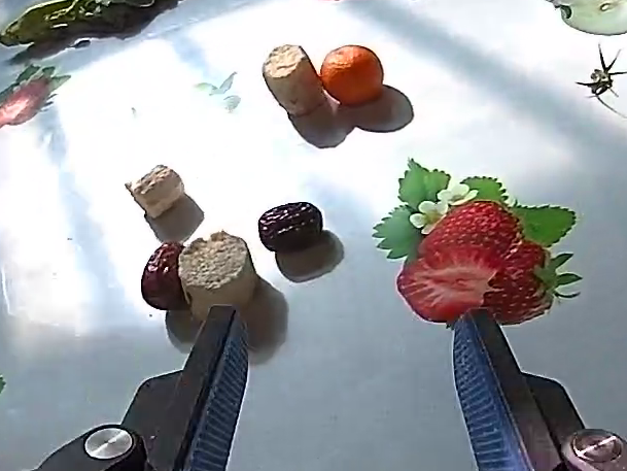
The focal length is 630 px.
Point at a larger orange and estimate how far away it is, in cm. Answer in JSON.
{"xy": [352, 72], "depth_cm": 31.1}
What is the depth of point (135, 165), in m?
0.343
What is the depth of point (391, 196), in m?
0.275
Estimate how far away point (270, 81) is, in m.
0.319
